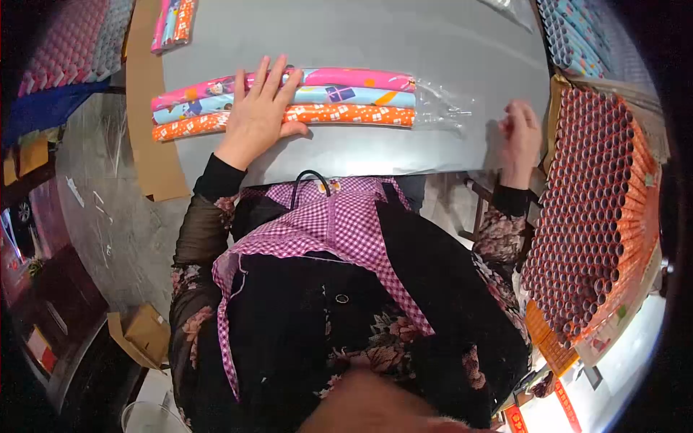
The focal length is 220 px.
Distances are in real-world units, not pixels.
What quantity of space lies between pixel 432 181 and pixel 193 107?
92.0 cm

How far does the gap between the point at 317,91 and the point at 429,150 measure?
0.733ft

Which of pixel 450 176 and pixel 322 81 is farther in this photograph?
pixel 450 176

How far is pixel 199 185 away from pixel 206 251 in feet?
0.326

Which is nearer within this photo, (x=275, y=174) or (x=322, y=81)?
(x=322, y=81)

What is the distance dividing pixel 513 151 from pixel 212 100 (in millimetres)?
479

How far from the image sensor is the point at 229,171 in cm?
30.0

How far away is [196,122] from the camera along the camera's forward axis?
0.959 feet

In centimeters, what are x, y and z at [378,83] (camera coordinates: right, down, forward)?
(6.4, -20.1, 29.5)

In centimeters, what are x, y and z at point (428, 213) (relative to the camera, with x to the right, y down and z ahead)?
(41.5, -0.7, 95.1)

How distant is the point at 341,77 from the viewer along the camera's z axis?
0.289 m

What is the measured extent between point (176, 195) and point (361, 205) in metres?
0.359

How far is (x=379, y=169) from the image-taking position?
389mm

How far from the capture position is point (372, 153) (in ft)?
1.248

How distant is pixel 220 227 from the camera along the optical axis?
295 mm

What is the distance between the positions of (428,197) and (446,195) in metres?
0.097

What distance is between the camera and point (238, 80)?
0.857ft

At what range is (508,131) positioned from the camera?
0.857ft

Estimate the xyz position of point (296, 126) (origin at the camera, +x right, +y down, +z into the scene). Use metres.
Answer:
(-0.060, -0.132, 0.311)

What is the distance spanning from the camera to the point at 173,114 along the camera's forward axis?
0.277 meters
